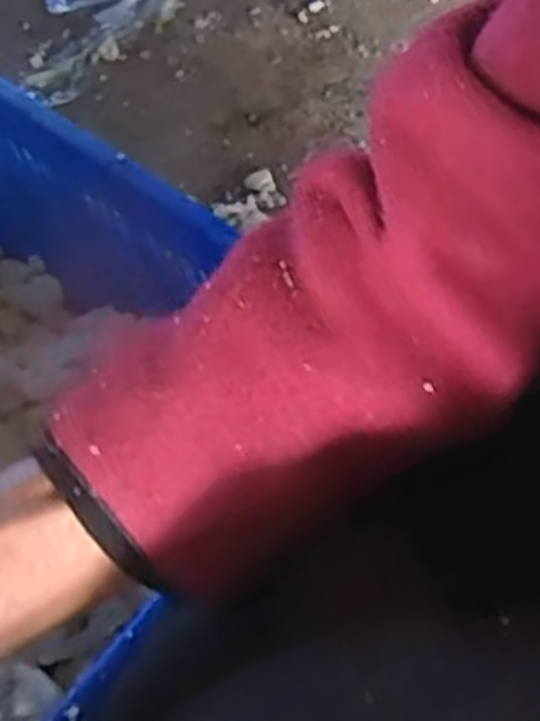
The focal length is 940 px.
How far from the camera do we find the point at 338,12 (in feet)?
3.399

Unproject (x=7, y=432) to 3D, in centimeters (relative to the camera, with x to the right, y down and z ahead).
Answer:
(-17.6, 4.5, 67.6)

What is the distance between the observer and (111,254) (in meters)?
0.674

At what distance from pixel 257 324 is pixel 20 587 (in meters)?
0.101

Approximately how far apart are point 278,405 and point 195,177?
664mm

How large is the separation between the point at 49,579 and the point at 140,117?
2.476 feet

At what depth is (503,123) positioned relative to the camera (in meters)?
0.266

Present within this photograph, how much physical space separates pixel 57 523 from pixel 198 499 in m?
0.041

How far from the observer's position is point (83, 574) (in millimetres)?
302

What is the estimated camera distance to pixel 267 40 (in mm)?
1024

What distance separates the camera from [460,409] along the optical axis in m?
0.319

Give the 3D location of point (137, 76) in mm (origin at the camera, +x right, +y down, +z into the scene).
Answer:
(-148, -316, 1021)

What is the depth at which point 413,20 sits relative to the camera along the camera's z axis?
1.021m

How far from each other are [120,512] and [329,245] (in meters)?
0.104

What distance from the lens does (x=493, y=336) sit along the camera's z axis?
1.022ft

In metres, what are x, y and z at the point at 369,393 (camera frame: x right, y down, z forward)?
(0.033, 0.010, 0.308)

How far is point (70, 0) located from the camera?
1.086 meters

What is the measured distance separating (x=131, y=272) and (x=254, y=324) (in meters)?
0.375
